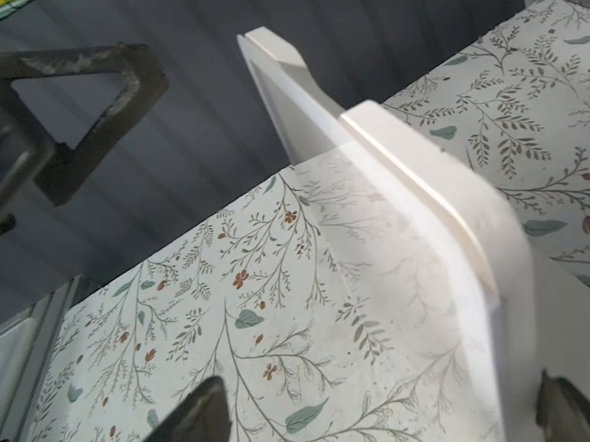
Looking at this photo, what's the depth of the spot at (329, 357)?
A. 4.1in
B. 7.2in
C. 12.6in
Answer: C
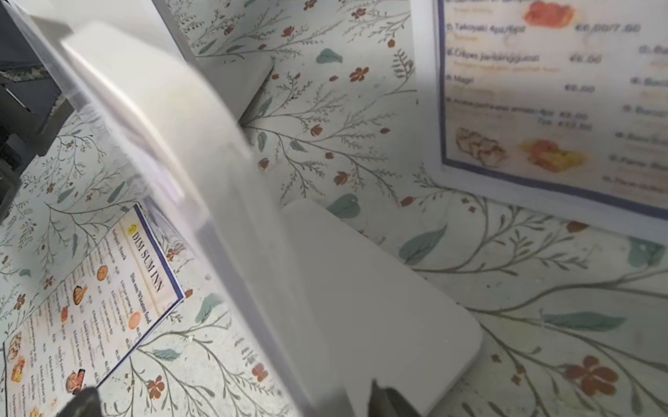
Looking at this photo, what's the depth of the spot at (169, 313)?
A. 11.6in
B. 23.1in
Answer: A
